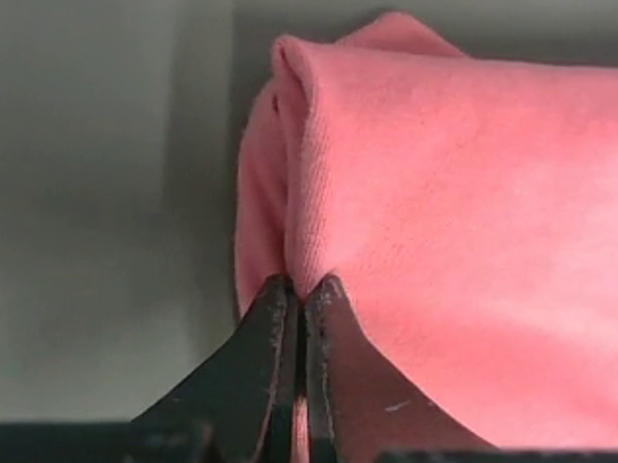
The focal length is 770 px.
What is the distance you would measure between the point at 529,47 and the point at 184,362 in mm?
119

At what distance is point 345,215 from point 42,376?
0.225ft

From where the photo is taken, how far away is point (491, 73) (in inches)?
6.54

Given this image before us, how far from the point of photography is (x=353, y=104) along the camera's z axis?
147mm

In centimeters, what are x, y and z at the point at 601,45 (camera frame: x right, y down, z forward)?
(8.3, -5.3, 21.6)

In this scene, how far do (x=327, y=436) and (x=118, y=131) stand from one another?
0.293 feet

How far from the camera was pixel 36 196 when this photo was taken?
141mm

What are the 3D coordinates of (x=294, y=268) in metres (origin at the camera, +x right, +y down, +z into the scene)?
(-0.003, 0.007, 0.145)

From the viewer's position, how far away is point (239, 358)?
0.100 meters

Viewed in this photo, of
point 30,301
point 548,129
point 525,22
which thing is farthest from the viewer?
point 525,22

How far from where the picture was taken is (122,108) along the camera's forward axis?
0.474 feet

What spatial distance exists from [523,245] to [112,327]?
0.094 m

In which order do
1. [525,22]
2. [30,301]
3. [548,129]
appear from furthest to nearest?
[525,22] → [548,129] → [30,301]

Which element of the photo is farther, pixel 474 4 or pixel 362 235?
pixel 474 4

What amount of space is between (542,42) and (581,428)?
103 mm

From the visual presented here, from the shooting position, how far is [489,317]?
179 millimetres

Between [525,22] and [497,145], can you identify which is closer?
[497,145]

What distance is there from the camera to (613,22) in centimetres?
21.5

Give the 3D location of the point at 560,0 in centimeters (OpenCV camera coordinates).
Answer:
(6.7, -6.2, 20.1)

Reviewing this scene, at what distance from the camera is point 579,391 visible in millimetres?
199

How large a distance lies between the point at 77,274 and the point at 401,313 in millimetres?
68

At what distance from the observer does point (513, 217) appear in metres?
0.173

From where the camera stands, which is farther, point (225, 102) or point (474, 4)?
point (474, 4)
